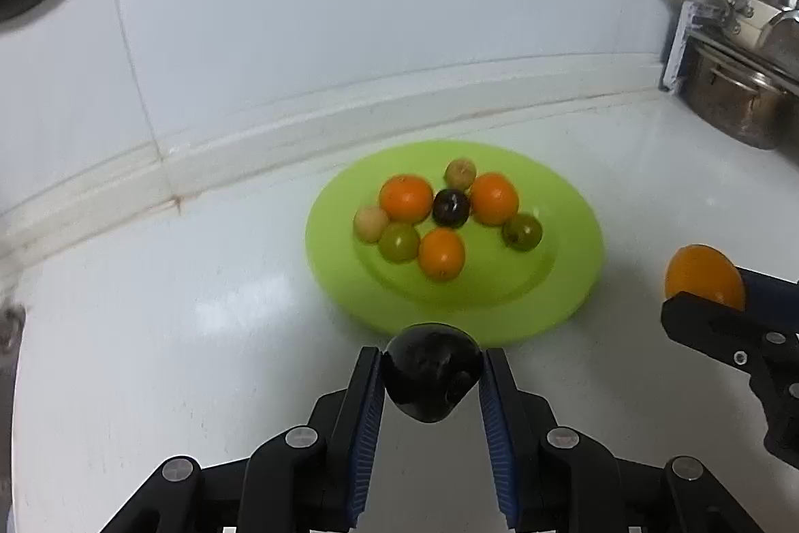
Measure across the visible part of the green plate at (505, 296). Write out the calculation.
Real span ≈ 21.5 cm
Edges: (307, 221), (601, 260)
Span in the image = sqrt((601 - 307)^2 + (260 - 221)^2) = 297 px
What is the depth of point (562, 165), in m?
0.398
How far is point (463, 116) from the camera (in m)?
0.453
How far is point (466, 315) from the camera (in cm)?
25.4
